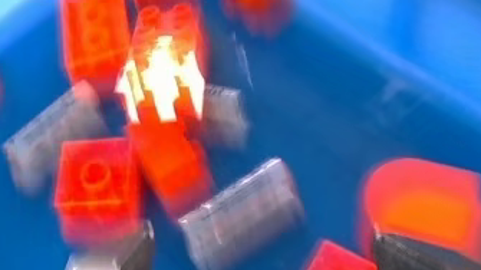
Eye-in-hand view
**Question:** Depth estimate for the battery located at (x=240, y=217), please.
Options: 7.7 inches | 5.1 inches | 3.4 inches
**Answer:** 7.7 inches

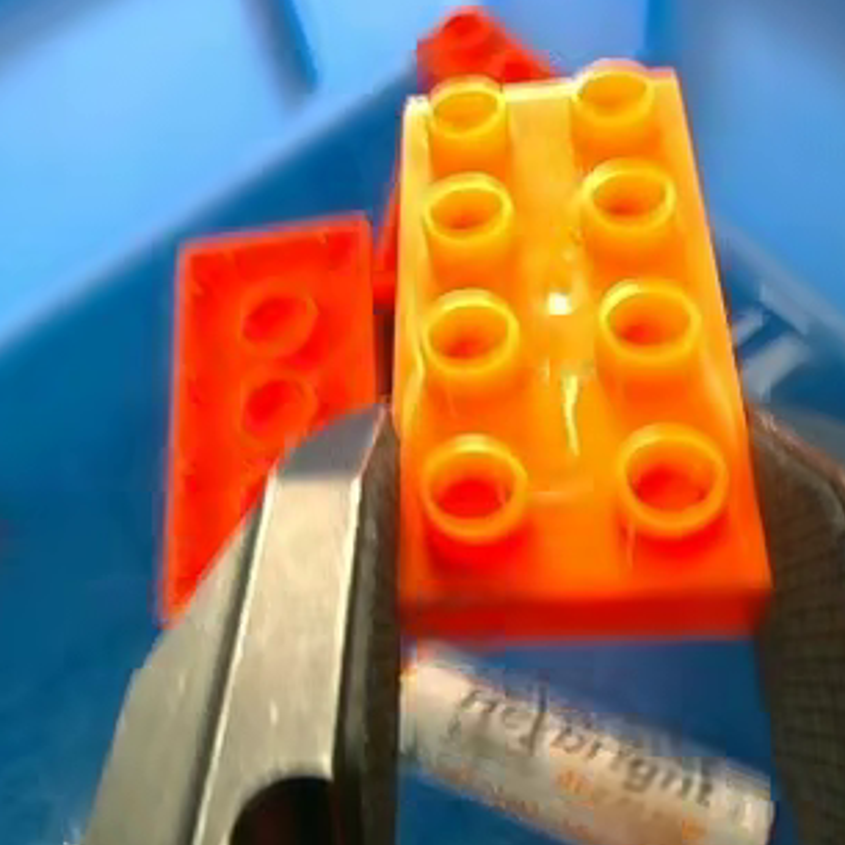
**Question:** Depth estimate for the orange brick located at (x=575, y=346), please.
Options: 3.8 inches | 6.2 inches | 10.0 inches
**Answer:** 3.8 inches

